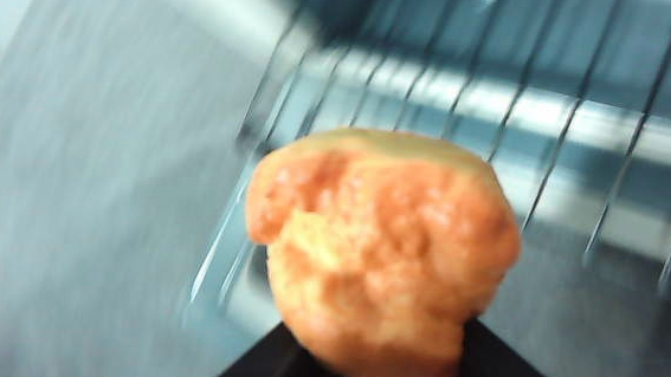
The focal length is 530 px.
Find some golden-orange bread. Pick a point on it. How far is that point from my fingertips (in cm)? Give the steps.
Where the fingertips would meet: pixel (380, 312), depth ≈ 12.3 cm
Golden-orange bread: pixel (388, 231), depth ≈ 8.6 cm
Ahead = object depth - fingertip depth = 8.6 - 12.3 = -3.7 cm
Right of the fingertips ≈ 0.1 cm
Down from the fingertips ≈ -2.2 cm
Straight-line distance = √(ahead² + right² + down²) = √((-3.7)² + 0.1² + (-2.2)²) = 4.3 cm
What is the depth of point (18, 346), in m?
0.456
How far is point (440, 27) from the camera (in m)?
0.306
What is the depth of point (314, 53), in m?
0.313
